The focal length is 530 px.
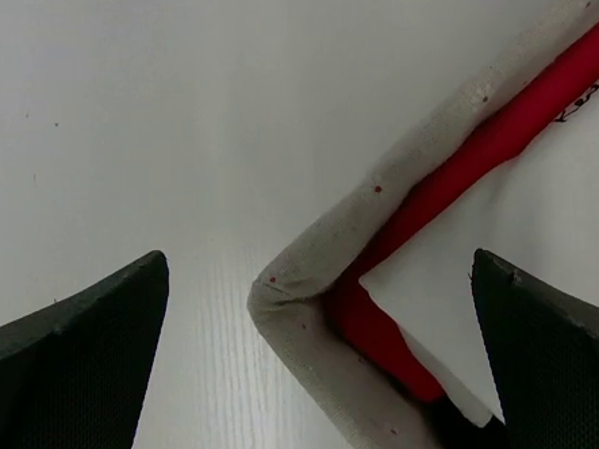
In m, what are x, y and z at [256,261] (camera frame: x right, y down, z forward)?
(-0.029, 0.025, 0.370)

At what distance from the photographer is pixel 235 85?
0.385m

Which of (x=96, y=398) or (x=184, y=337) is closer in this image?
(x=96, y=398)

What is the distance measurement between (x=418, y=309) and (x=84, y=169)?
0.314 m

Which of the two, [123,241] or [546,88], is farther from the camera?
[123,241]

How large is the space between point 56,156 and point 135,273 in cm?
33.1

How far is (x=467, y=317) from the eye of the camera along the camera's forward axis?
17.8cm

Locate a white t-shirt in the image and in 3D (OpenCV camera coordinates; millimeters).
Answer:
(596,229), at (96, 2, 166)

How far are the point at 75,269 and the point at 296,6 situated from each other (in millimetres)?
256

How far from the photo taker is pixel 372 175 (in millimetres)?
180

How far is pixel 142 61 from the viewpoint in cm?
40.6

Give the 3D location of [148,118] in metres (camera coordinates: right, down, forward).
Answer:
(-0.114, -0.080, 0.400)

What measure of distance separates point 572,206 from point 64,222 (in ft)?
1.183

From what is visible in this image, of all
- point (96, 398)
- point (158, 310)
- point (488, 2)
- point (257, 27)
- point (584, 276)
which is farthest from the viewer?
point (257, 27)

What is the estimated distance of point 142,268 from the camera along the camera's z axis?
0.133 m

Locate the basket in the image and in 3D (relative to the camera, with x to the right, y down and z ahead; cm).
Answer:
[299, 303], at (0.0, 2.8, 19.1)

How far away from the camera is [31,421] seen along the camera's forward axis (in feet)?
0.277

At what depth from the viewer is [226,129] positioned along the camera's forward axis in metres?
0.384

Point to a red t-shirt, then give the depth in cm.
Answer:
[542,93], 17.5 cm

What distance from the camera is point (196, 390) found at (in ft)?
1.220
